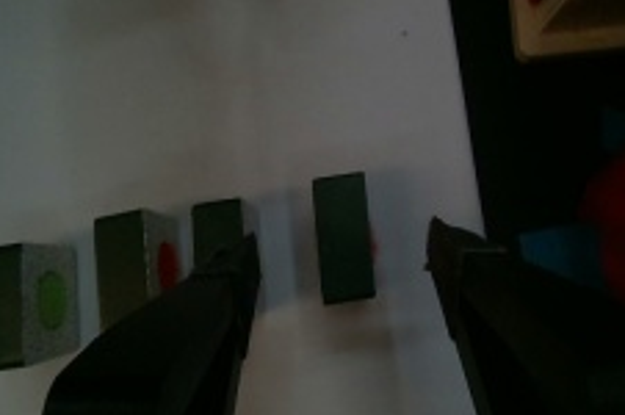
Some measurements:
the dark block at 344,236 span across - 19 millimeters
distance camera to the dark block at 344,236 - 170 millimeters
